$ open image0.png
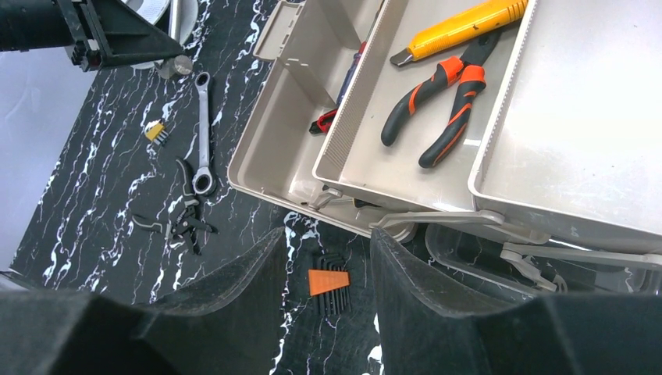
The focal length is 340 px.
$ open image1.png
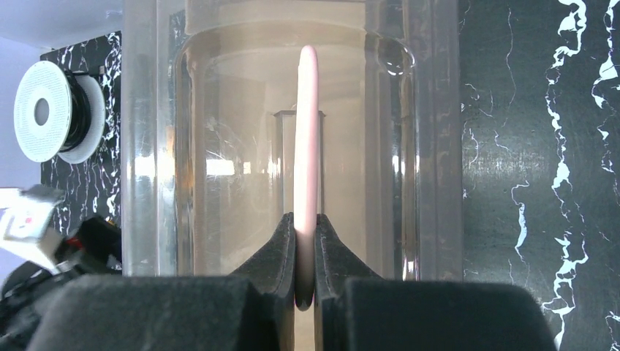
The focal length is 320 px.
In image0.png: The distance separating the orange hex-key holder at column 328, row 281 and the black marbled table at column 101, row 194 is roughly 48 centimeters.
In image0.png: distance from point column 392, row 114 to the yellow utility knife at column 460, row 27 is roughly 10 centimeters
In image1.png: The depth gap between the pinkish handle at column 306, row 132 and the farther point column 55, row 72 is 50 centimeters.
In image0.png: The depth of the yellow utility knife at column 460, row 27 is 29 centimeters.
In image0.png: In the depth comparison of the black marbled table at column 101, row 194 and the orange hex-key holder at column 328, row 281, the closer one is the orange hex-key holder.
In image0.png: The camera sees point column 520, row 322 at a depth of 4 centimeters.
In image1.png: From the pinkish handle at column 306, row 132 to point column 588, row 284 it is 38 centimeters.
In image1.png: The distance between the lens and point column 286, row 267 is 8 centimeters.
